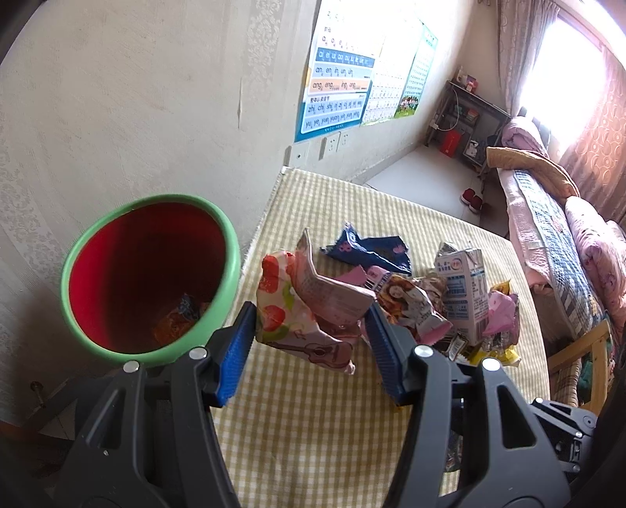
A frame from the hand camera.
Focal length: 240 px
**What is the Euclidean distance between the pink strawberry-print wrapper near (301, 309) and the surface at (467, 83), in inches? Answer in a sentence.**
The real-world distance between the pink strawberry-print wrapper near (301, 309) and the surface at (467, 83) is approximately 108.0 inches.

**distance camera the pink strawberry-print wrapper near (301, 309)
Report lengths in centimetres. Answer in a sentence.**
Along the camera's viewing axis, the pink strawberry-print wrapper near (301, 309) is 10.6 centimetres out.

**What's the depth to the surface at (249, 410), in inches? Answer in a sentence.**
The range from the camera to the surface at (249, 410) is 7.0 inches.

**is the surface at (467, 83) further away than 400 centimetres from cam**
No

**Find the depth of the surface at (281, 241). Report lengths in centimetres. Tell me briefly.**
The depth of the surface at (281, 241) is 31.8 centimetres.

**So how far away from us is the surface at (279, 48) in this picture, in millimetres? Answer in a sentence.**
The surface at (279, 48) has a depth from the camera of 382 millimetres.

